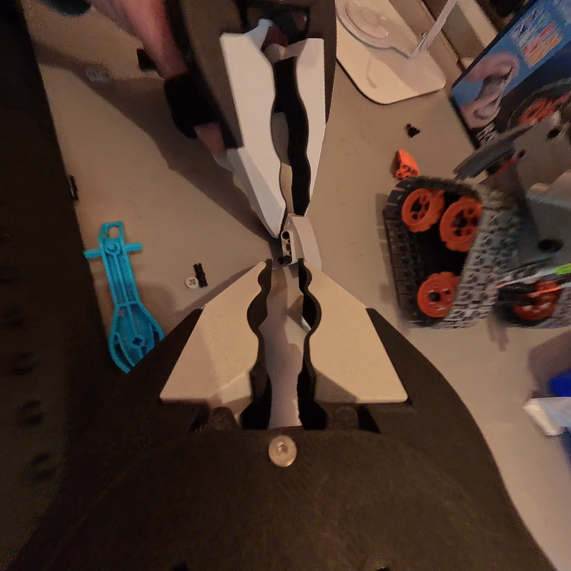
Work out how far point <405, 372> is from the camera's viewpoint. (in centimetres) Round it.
7
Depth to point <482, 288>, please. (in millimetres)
163
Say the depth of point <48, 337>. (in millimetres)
112
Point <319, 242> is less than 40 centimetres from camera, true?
yes
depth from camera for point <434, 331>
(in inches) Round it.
8
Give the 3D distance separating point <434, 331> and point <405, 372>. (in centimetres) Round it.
17
